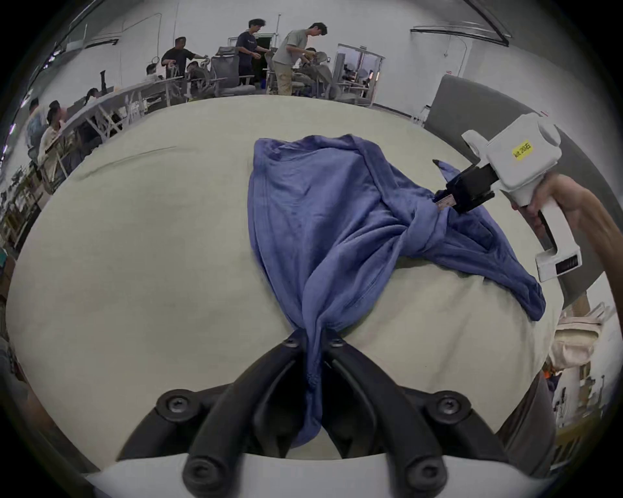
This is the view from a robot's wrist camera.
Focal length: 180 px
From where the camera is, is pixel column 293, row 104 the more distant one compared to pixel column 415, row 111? no
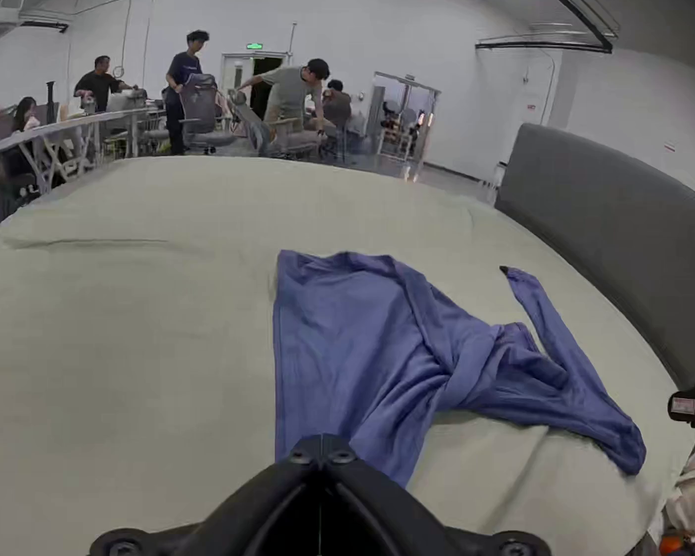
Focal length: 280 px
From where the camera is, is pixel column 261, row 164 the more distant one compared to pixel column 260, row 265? yes
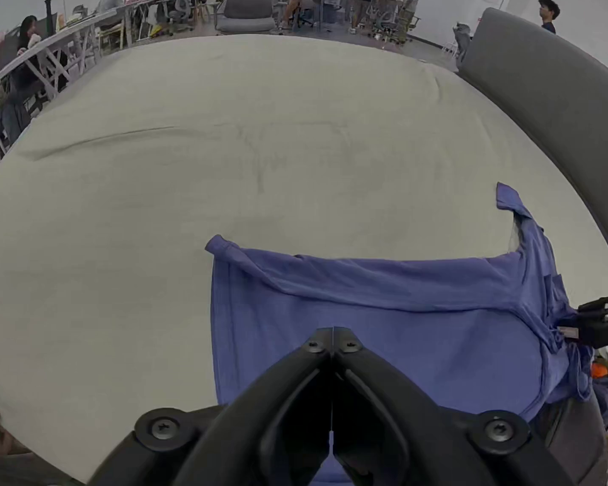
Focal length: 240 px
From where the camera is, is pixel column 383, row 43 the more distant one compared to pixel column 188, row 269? yes
